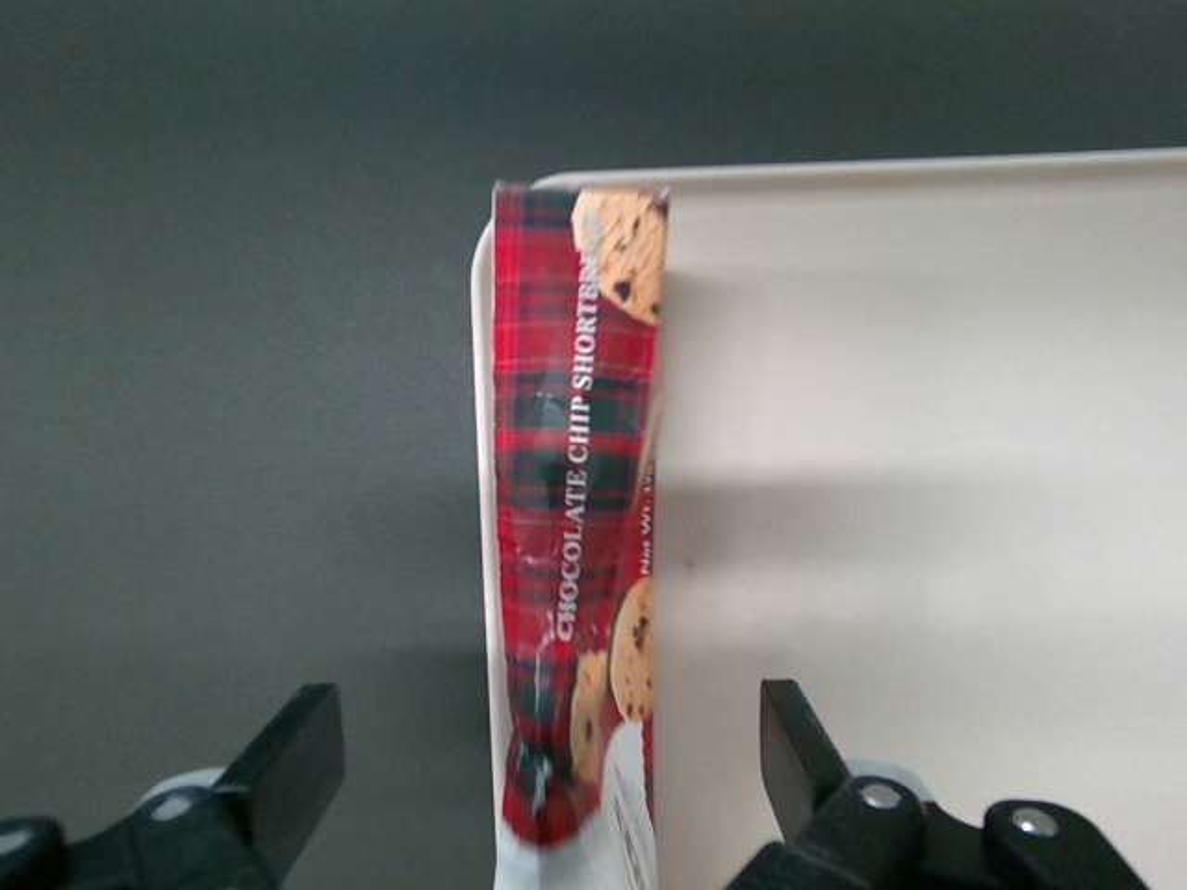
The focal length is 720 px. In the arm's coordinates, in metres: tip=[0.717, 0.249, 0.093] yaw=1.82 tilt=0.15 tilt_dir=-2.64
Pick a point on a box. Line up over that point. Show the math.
Box: pixel (566, 538)
Where the gripper would land: (549, 672)
Offset right in the picture ≈ 0.005 m
Offset up in the picture ≈ 0.032 m
Picture right, in the arm's axes = (cos(yaw), sin(yaw)) = (cos(1.82), sin(1.82)) = (-0.247, 0.969)
Picture up, in the arm's axes = (-sin(yaw), cos(yaw)) = (-0.969, -0.247)
Move = offset right * picture right + offset up * picture up = 0.005 * (-0.247, 0.969) + 0.032 * (-0.969, -0.247) = (-0.032, -0.003) m
Target = tip + move = (0.717, 0.249) + (-0.032, -0.003) = (0.685, 0.246) m
Length of the move = sqrt((-0.032)^2 + (-0.003)^2) = 0.032 m
Lined up before the move (within 0.02 m)? 0.032 >= 0.02, so no
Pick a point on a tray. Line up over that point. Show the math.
Tray: pixel (928, 483)
Where the gripper would land: (549, 672)
Offset right in the picture ≈ 0.123 m
Offset up in the picture ≈ 0.038 m
Picture right, in the arm's axes = (cos(yaw), sin(yaw)) = (cos(1.82), sin(1.82)) = (-0.247, 0.969)
Picture up, in the arm's axes = (-sin(yaw), cos(yaw)) = (-0.969, -0.247)
Move = offset right * picture right + offset up * picture up = 0.123 * (-0.247, 0.969) + 0.038 * (-0.969, -0.247) = (-0.067, 0.110) m
Target = tip + move = (0.717, 0.249) + (-0.067, 0.110) = (0.650, 0.359) m
Length of the move = sqrt((-0.067)^2 + 0.110^2) = 0.129 m
Lined up before the move (within 0.02 m)? 0.129 >= 0.02, so no
